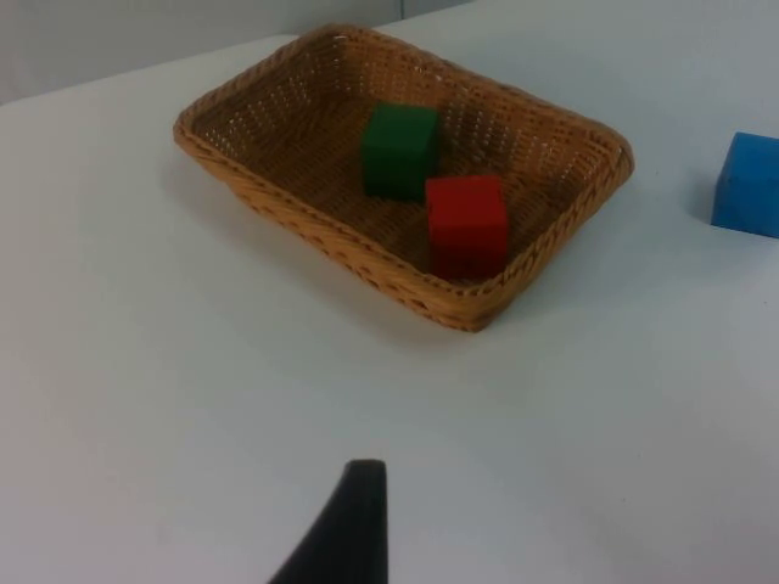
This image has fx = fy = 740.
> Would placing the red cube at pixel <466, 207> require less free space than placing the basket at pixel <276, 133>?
yes
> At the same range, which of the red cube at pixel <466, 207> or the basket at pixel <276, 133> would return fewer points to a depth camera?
the red cube
